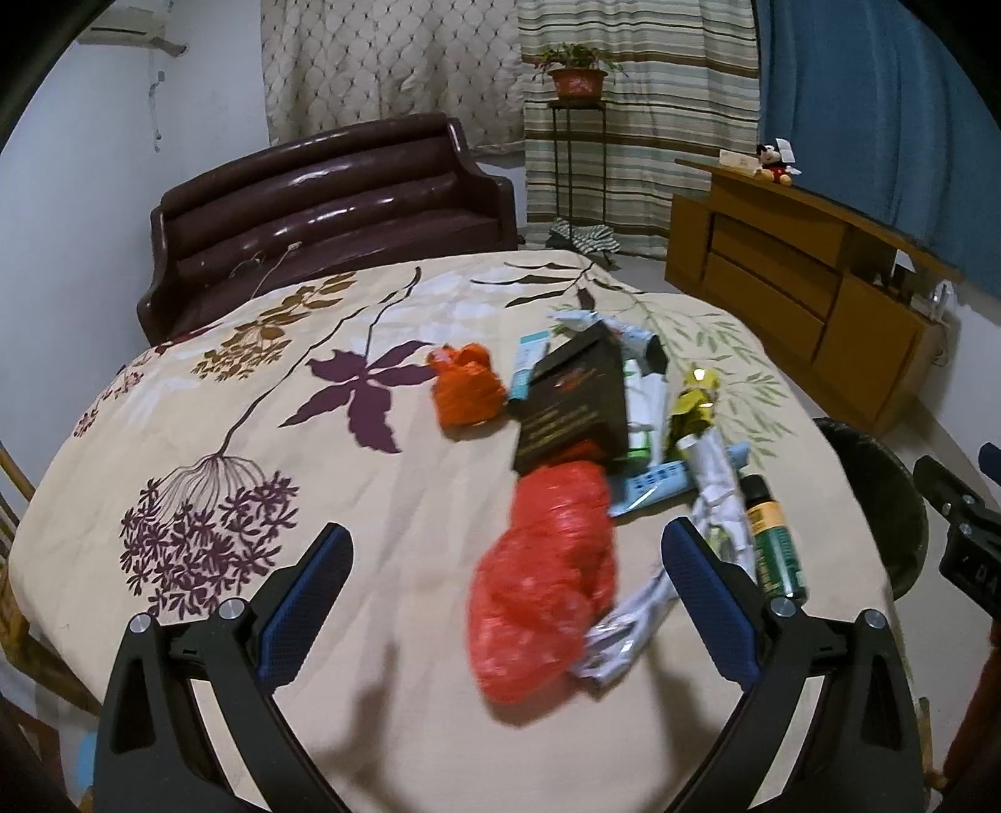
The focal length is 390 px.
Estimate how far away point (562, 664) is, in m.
0.098
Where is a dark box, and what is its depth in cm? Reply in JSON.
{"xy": [571, 416], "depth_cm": 17.3}
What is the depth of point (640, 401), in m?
0.197
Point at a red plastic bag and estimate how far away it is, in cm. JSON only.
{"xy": [543, 583], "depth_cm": 11.1}
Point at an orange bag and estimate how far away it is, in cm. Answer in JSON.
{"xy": [467, 393], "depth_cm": 20.8}
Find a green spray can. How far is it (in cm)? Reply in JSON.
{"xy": [776, 563], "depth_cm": 12.5}
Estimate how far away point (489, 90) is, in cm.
167.5
